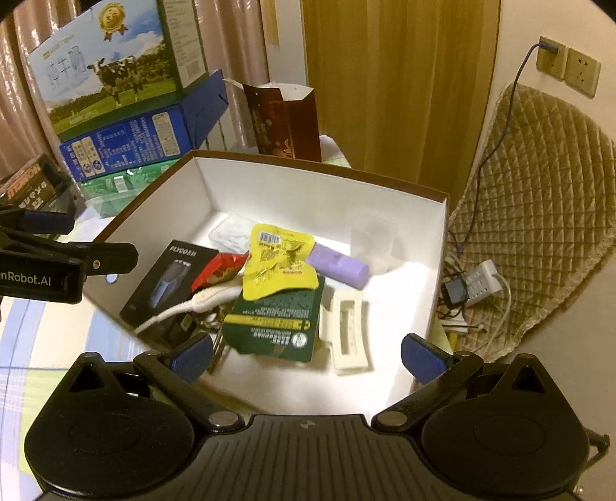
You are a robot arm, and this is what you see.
1. Check the length of the purple tube. In centimeters, please. Roughly is fine. Reply in plain English.
Somewhere around 8cm.
2. What's the purple tube's width (centimeters)? Roughly is fine. Reply in plain English.
Approximately 3cm.
3. From the camera's point of view, which is nearer: the quilted chair cover or the purple tube? Reply in plain English.
Looks like the purple tube.
4. Which one is less deep in the scene, the green pouch at (277, 323) or the dark red gift bag? Reply in plain English.
The green pouch is closest.
5. I'd like the distance from the camera to the power strip. In centimeters, please. Roughly is fine. Reply in plain English.
I'd estimate 59cm.
6. Give me the direct distance from the dark red gift bag at (285, 119) to the power strip at (477, 285). In centimeters, please. Roughly is fine. Reply in plain English.
They're about 55cm apart.
7. If you stretched a string from the yellow pouch at (280, 265) straight to the quilted chair cover at (539, 215), how long would it be (centimeters)? Roughly is fine. Reply in plain English.
Roughly 58cm.
